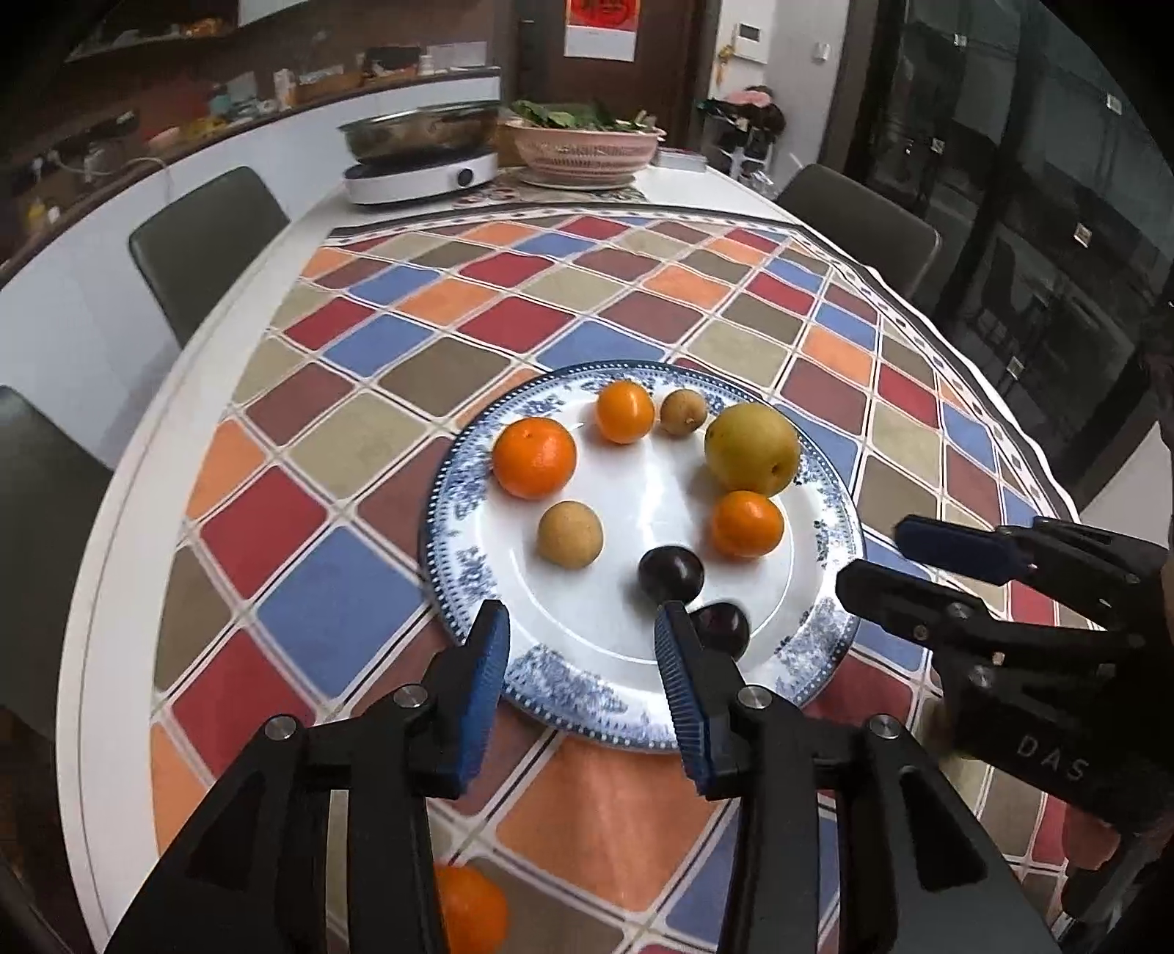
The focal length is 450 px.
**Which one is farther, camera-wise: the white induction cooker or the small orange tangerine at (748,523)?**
The white induction cooker.

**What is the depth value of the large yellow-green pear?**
Around 20.0cm.

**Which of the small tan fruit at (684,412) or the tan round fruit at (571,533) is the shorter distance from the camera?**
The tan round fruit.

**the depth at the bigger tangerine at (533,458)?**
Around 19.8cm.

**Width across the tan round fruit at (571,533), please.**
Around 2.8cm.

